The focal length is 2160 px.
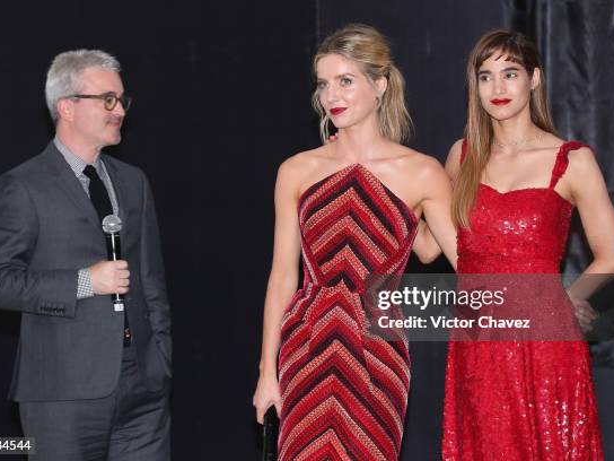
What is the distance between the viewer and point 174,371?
11.0m

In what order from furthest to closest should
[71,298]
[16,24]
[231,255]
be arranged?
[231,255], [16,24], [71,298]

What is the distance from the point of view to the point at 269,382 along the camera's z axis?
7039 mm

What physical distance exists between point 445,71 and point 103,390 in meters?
3.62

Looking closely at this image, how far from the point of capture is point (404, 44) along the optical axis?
10712 millimetres

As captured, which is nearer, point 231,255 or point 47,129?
point 47,129

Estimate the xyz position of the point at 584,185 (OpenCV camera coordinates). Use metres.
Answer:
(0.94, -0.15, 7.35)

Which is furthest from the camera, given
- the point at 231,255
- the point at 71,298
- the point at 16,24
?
the point at 231,255

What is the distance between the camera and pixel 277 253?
23.7ft

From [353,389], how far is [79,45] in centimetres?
350

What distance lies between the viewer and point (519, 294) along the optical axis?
742cm

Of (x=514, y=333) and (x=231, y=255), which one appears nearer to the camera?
(x=514, y=333)

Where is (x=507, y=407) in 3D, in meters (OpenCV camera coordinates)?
(0.67, 0.59, 7.26)

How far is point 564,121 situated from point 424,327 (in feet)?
5.00

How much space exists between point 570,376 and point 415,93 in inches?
143

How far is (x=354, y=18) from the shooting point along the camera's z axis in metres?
11.4

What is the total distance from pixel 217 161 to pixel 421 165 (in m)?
4.07

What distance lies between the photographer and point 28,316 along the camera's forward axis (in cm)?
732

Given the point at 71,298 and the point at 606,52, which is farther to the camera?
the point at 606,52

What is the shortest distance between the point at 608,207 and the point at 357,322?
1118mm

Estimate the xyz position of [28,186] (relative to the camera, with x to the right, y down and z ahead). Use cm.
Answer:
(-92, -14, 713)

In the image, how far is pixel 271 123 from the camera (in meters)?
11.6

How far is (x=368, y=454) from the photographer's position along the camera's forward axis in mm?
6579
